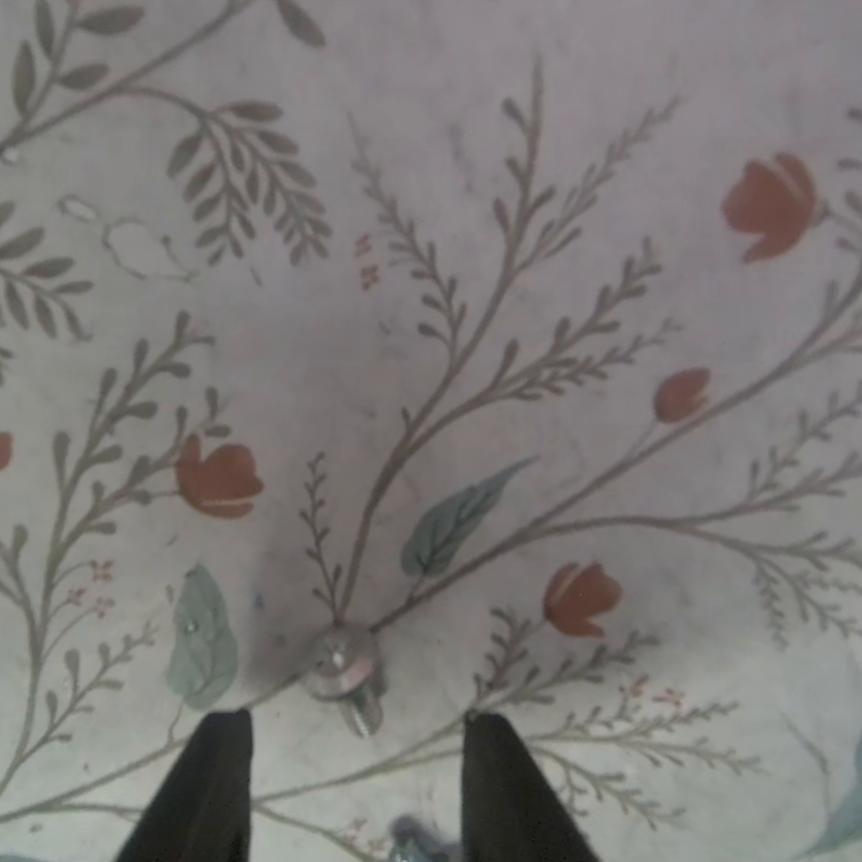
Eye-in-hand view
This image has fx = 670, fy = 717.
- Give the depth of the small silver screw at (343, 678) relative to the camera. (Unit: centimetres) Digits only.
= 10.6
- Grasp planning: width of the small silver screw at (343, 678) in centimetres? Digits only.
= 1.2
